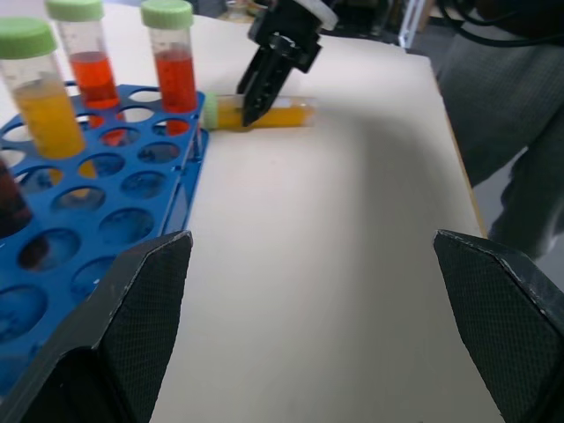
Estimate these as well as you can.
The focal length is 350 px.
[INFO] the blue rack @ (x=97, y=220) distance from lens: 184 mm
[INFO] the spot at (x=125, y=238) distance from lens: 186 mm
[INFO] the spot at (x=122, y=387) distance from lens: 61 mm
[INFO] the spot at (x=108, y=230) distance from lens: 185 mm
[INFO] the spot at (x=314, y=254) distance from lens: 233 mm
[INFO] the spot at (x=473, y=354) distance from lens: 82 mm
